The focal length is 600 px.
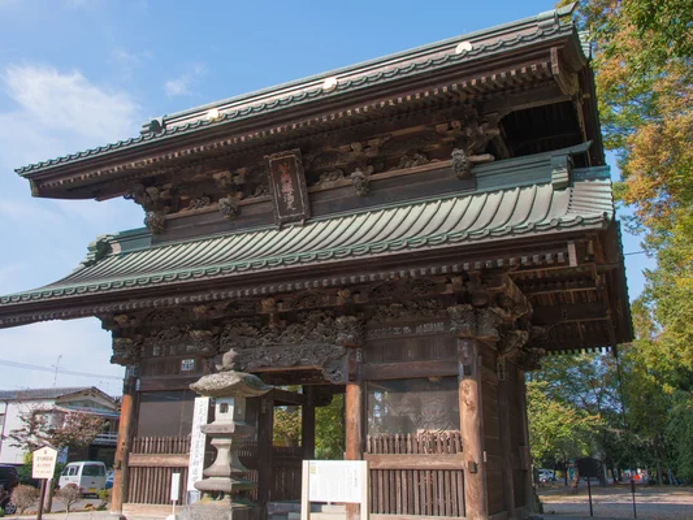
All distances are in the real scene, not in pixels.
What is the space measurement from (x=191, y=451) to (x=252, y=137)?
19.4 ft

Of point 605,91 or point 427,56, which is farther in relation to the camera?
point 605,91

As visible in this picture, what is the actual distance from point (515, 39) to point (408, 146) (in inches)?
112

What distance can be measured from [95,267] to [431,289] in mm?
7840

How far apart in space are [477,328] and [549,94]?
4110 millimetres

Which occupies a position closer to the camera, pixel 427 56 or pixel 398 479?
pixel 398 479

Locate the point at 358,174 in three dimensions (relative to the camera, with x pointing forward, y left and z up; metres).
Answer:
(11.36, -0.22, 1.61)

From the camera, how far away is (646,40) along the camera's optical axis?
10.4 meters

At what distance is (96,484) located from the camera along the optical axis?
97.0 ft

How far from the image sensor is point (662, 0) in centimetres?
870

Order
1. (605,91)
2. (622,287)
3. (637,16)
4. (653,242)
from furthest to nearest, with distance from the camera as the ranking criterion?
(653,242)
(605,91)
(622,287)
(637,16)

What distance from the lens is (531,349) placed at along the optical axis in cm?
1312

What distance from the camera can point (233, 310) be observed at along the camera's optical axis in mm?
11399

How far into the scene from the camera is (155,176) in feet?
42.9

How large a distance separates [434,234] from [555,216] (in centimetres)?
174

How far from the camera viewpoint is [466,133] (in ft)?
34.8

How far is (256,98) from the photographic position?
1361cm

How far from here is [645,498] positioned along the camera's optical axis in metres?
26.8

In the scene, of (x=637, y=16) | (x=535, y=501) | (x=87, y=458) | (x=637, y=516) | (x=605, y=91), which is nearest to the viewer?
(x=637, y=16)

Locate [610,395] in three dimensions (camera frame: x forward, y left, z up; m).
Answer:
(44.31, -19.33, -9.95)

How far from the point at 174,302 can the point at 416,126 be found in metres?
5.35

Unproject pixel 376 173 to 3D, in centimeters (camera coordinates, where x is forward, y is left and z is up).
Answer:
(1155, -57, 166)
